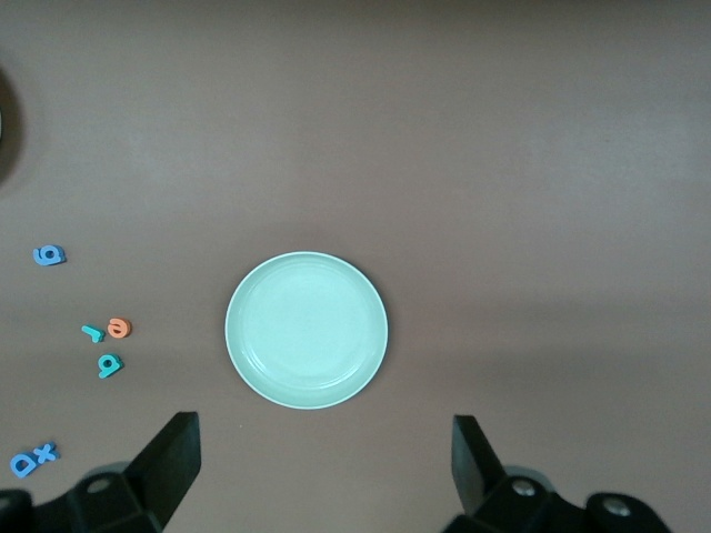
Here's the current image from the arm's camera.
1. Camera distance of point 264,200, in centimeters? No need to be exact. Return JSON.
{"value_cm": 53}
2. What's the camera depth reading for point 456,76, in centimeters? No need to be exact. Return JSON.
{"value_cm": 51}
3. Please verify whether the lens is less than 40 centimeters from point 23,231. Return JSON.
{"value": false}
